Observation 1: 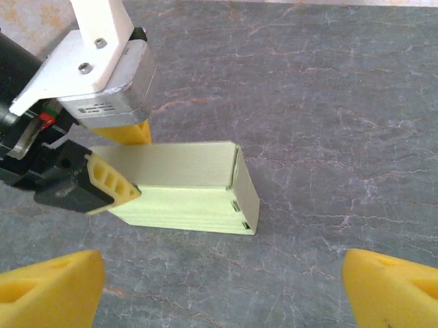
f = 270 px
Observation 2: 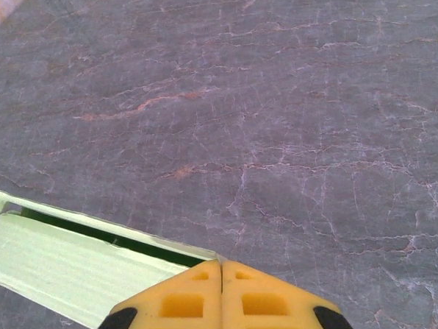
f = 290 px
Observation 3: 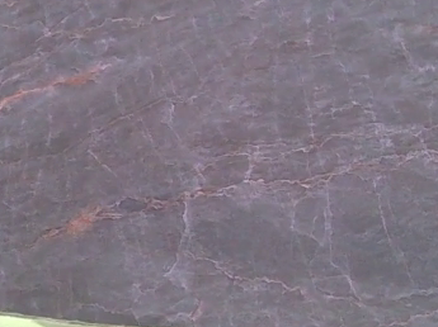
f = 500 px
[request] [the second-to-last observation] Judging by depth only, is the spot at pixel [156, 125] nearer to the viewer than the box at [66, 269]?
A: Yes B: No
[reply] B
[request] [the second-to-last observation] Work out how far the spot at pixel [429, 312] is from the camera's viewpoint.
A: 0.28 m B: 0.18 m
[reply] B
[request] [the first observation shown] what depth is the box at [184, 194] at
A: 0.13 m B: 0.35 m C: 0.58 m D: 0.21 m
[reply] D
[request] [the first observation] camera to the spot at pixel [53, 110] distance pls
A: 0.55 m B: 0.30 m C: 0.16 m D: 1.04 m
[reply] C
